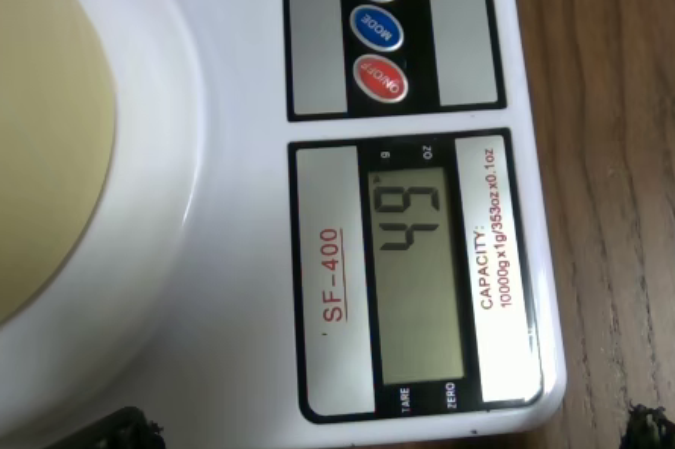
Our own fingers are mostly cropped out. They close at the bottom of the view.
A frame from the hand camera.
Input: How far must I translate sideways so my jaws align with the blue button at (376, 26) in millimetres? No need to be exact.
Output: Centering the tool tip on the blue button at (376, 26) calls for a sideways translation of 4 millimetres to the left.
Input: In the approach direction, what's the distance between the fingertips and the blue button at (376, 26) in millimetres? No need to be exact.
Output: The along-axis distance from the fingertips to the blue button at (376, 26) works out to 74 millimetres.
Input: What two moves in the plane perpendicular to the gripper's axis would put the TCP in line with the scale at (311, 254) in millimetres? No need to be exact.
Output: Before approaching the scale, the arm must first move 19 millimetres to the left and 24 millimetres up.
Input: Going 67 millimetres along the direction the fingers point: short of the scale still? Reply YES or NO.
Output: NO.
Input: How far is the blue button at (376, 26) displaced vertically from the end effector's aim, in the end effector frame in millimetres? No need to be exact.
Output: From the hand camera's perspective, the blue button at (376, 26) is offset from the gripper centerline by 73 millimetres up.
